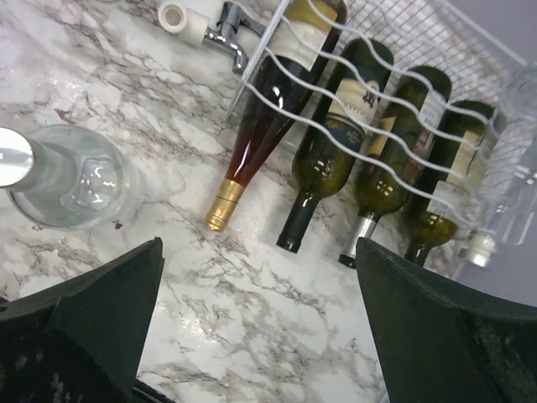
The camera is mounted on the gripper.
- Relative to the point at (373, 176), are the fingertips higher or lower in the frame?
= lower
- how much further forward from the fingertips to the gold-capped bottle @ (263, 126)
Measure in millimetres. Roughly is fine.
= 245
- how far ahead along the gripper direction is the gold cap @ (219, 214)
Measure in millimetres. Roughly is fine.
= 165
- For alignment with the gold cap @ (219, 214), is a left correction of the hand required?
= yes
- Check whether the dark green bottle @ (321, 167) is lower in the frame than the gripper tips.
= no
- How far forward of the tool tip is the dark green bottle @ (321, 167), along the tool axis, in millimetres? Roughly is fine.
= 213
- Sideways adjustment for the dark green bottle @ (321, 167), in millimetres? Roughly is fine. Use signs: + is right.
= 69
